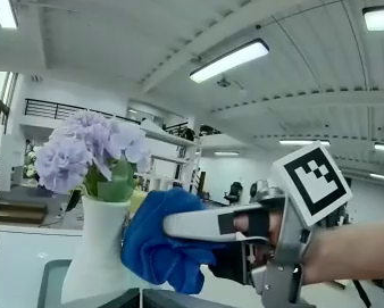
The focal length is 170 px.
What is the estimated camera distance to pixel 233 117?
4.438 meters

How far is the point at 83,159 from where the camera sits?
109mm

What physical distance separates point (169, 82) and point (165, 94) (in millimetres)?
499

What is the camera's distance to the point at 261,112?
3.973m

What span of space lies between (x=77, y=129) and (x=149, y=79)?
3470mm

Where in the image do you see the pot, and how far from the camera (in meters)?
(97, 248), 0.154 meters

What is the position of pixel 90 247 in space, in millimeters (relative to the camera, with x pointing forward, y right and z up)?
(153, -115, -105)

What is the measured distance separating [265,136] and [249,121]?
110.8 cm

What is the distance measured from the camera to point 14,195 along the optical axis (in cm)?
192.3

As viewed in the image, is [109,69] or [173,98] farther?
[173,98]

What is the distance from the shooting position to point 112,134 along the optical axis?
16.5cm

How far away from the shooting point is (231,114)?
13.971 ft

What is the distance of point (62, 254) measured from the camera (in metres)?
0.298

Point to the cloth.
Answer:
(162,238)

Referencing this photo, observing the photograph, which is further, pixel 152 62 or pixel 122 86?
pixel 122 86

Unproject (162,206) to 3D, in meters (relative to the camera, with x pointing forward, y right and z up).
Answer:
(0.182, -0.030, -0.057)

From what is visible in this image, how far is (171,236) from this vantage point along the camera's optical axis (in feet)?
0.536

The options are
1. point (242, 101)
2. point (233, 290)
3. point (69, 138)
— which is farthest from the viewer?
point (242, 101)

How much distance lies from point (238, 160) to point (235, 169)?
27.1cm
